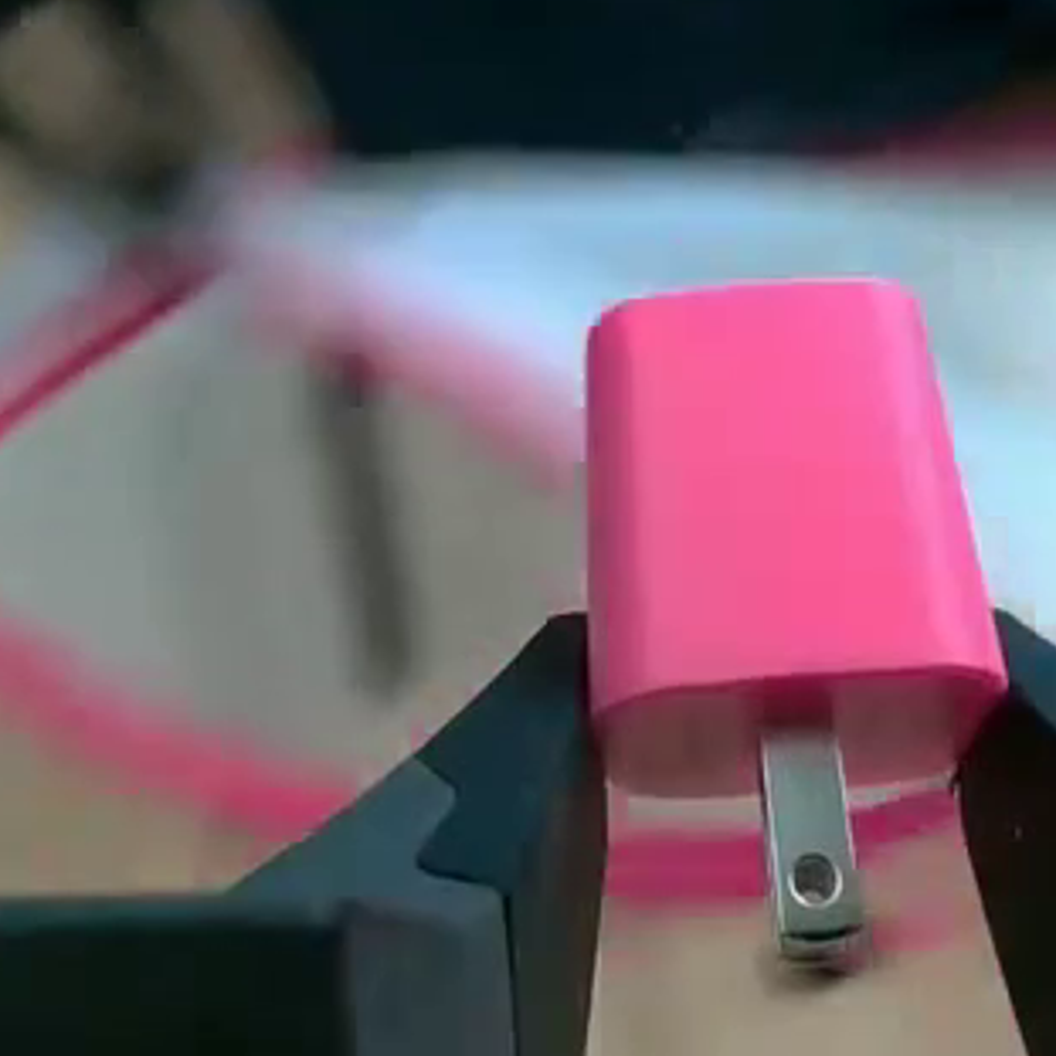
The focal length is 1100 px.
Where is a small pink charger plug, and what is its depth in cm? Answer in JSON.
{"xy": [786, 524], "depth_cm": 8.8}
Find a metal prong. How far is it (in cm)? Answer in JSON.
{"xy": [806, 833], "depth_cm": 8.4}
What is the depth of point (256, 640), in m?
0.31
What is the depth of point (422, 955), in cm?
4.7
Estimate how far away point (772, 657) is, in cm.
8.2
